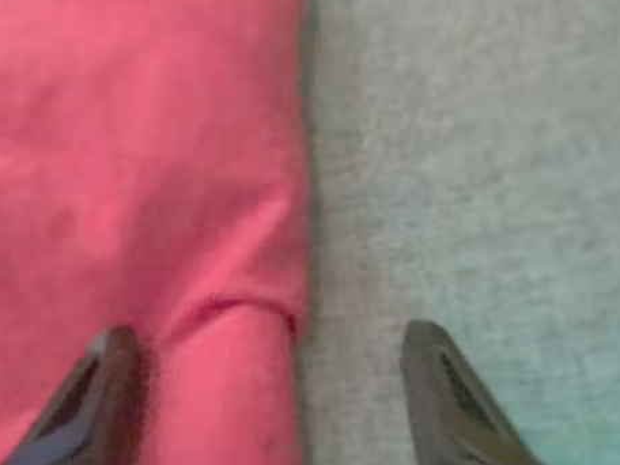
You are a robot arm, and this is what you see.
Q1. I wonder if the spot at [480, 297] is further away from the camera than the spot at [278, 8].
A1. no

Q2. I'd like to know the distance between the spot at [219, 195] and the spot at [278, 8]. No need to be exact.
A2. about 4 cm

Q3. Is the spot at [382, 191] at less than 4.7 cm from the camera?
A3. no

